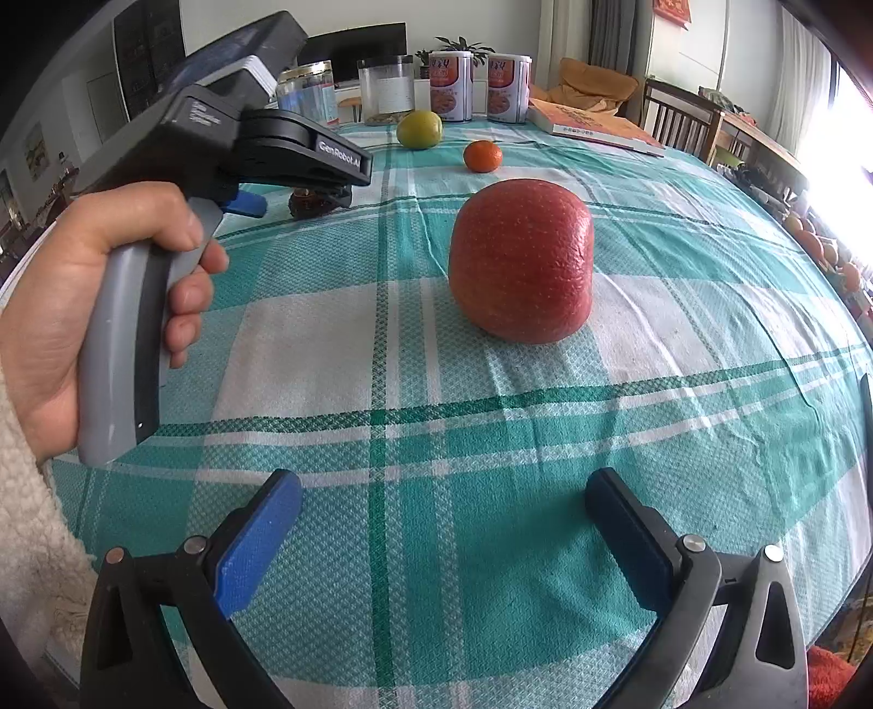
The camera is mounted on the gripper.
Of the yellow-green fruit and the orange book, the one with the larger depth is the orange book.
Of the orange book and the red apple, the red apple is taller.
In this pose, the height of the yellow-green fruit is 4.2cm.
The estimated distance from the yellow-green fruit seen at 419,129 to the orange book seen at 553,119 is 22.7cm.
